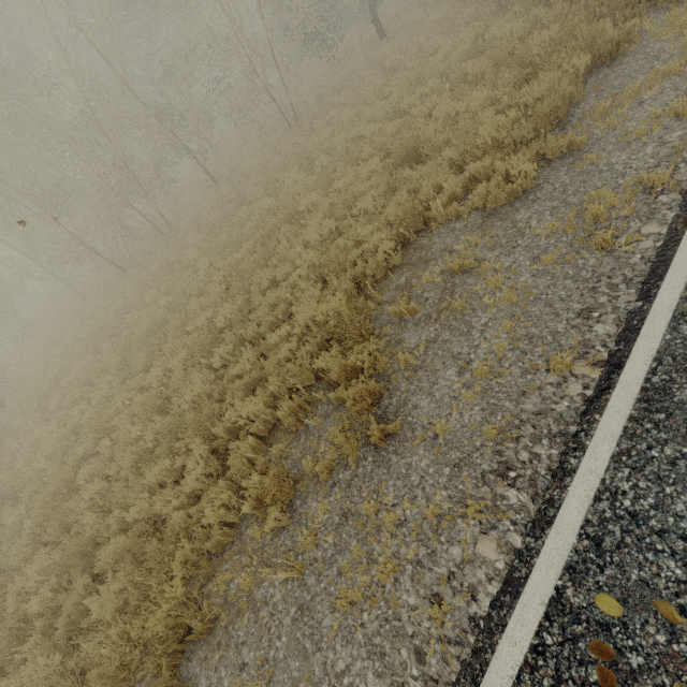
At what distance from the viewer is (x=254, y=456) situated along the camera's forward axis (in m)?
5.03

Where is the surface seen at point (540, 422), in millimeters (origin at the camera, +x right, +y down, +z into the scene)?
(1958, 784, 3414)

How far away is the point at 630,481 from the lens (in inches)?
106

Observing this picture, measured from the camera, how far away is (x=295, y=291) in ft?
25.1

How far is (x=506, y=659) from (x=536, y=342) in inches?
115

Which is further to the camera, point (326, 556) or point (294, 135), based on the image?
point (294, 135)

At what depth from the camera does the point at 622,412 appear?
2.99 metres

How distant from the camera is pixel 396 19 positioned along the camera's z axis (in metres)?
17.1

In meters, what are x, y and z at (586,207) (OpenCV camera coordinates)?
(3.32, -1.85, 4.69)

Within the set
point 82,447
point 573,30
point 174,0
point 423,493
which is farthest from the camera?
point 174,0

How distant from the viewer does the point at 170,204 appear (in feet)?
74.2

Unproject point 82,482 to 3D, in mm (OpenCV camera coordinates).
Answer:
(-5722, 3043, 7520)

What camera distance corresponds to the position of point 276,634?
3.62 metres

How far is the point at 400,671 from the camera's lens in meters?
2.89

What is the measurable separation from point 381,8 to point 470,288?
89.8 feet

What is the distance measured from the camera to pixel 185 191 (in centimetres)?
2192

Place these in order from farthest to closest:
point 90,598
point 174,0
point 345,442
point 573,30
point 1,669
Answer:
point 174,0
point 573,30
point 1,669
point 90,598
point 345,442

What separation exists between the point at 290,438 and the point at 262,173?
12.8 metres

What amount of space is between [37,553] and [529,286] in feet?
33.1

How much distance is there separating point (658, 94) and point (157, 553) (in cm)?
984

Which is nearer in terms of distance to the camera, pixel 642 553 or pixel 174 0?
pixel 642 553

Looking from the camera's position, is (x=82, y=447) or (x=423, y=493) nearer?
(x=423, y=493)

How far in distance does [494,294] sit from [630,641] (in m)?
3.57
